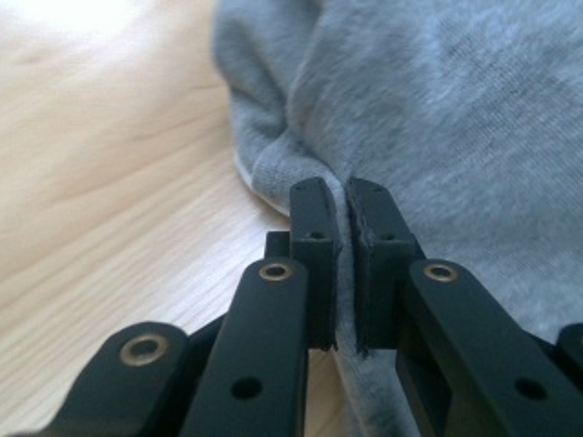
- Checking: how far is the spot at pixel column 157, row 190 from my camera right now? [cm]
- The spot at pixel column 157, row 190 sits about 13.0cm away.
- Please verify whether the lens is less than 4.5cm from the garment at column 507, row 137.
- No
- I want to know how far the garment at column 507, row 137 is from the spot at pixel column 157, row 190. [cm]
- Estimated: 10.7cm.
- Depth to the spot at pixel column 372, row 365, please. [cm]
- Approximately 8.9cm.
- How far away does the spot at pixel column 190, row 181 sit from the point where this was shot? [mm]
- The spot at pixel column 190, row 181 sits about 131mm away.
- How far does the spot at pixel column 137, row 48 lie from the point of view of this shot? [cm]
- 15.0cm from the camera.
